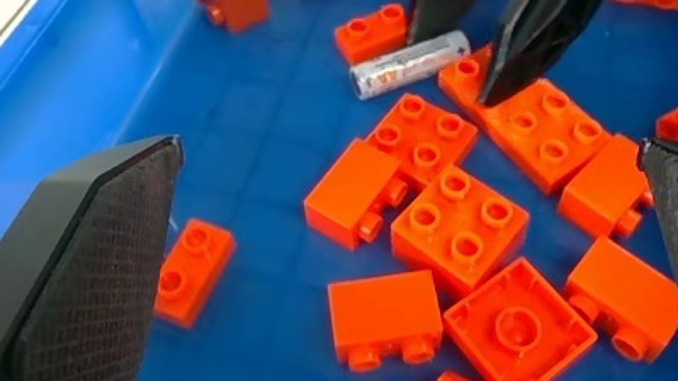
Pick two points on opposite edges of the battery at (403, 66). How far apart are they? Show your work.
Actual size ≈ 4.5 cm
Edge pixels: (354, 84), (468, 44)
Size in pixels = √((468 - 354)² + (84 - 44)²) = 121 px
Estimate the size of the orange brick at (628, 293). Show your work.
Actual size ≈ 2.1 cm
Edge pixels: (605, 329), (648, 265)
Size in pixels = √((648 - 605)² + (329 - 265)²) = 77 px
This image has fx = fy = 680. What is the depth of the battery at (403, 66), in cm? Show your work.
Distance from the camera = focal length × actual size / size in pixels = 680 × 4.5 / 121 = 25.3 cm
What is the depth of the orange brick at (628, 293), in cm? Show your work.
Distance from the camera = focal length × actual size / size in pixels = 680 × 2.1 / 77 = 18.5 cm
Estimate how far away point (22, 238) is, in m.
0.067
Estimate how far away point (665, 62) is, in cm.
24.8
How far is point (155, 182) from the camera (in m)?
0.089
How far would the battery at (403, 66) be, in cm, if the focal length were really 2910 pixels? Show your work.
Distance from the camera = focal length × actual size / size in pixels = 2910 × 4.5 / 121 = 108.2 cm
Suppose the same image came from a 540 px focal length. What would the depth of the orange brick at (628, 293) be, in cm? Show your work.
Distance from the camera = focal length × actual size / size in pixels = 540 × 2.1 / 77 = 14.7 cm
